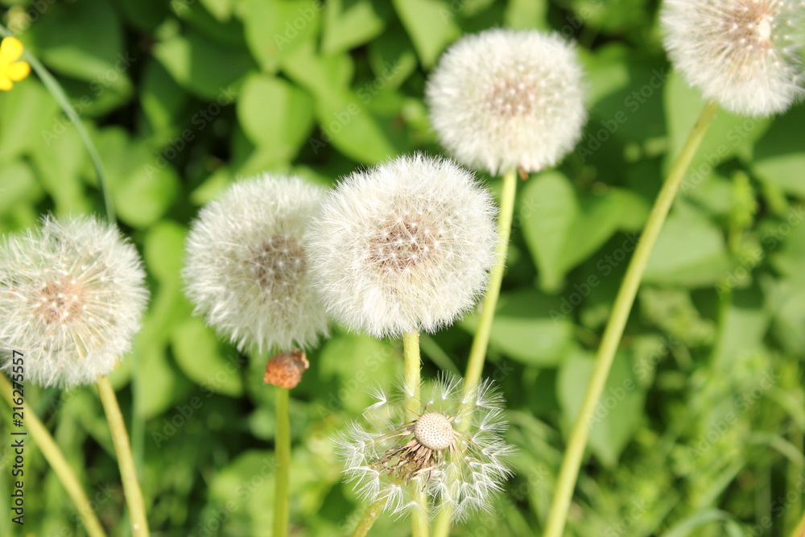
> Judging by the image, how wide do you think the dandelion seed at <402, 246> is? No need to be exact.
2 inches
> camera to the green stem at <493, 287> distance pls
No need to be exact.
9 inches
